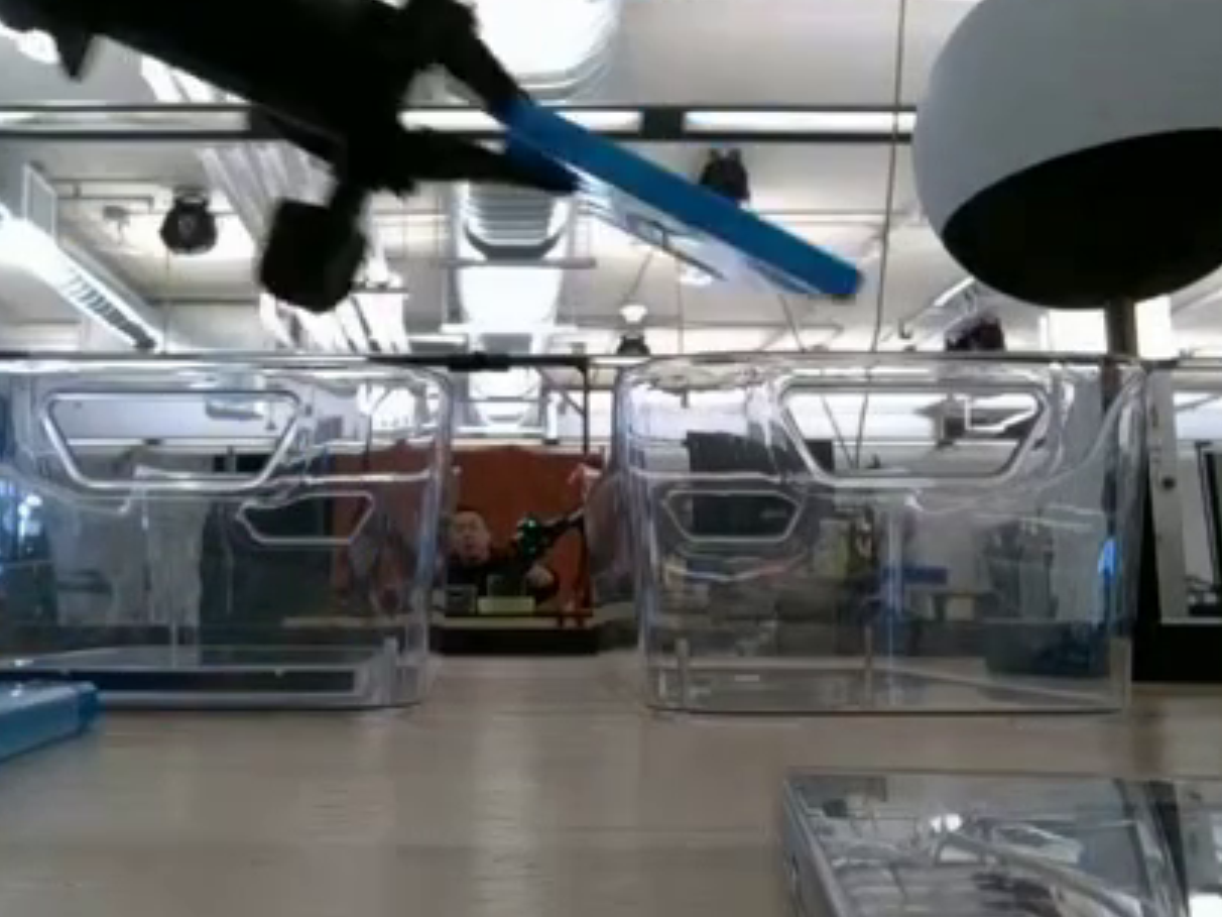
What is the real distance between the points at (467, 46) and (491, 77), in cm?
1.5
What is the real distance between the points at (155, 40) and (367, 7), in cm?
8.5
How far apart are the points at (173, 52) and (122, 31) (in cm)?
2.1
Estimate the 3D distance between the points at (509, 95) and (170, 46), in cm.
13.3
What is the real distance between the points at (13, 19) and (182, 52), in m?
0.09
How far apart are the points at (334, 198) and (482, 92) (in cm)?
7.5
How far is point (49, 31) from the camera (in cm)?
36.6
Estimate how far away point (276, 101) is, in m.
0.39
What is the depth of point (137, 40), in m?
0.39
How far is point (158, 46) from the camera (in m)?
0.39
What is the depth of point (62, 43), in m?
0.37
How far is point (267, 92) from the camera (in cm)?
39.0
